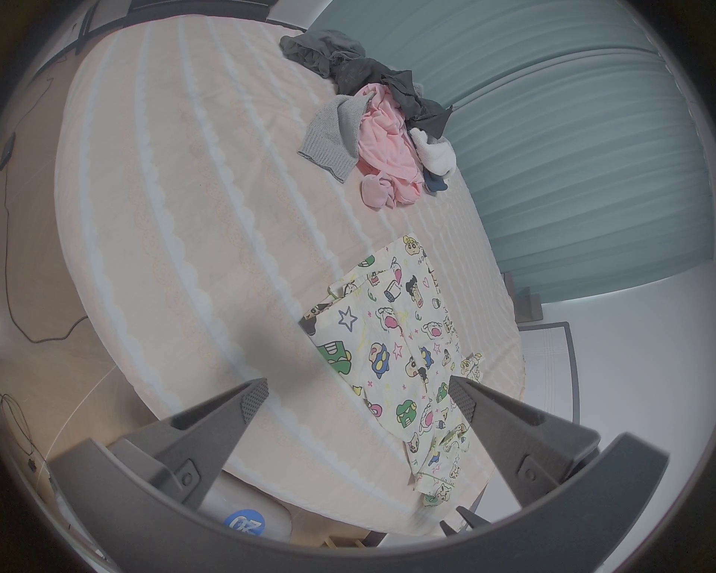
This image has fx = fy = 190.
From the lens, pixel (446, 237) is about 54.7 cm away.
From the lens, pixel (364, 338) is about 22.4 cm away.
From the lens, pixel (295, 432) is about 17.3 cm away.
From the lens, pixel (363, 256) is about 28.9 cm away.
From the lens, pixel (499, 165) is about 100.0 cm away.
From the lens, pixel (267, 135) is about 21.1 cm away.
Pixel (454, 130) sits 103.6 cm from the camera.
